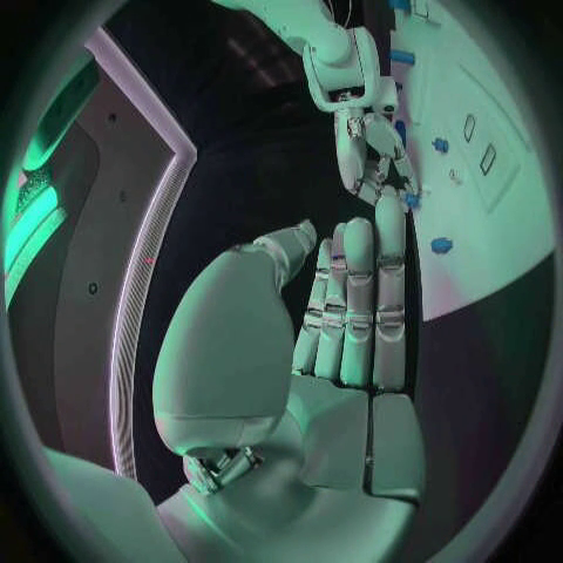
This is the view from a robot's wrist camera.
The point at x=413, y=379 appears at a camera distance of 0.195 meters.
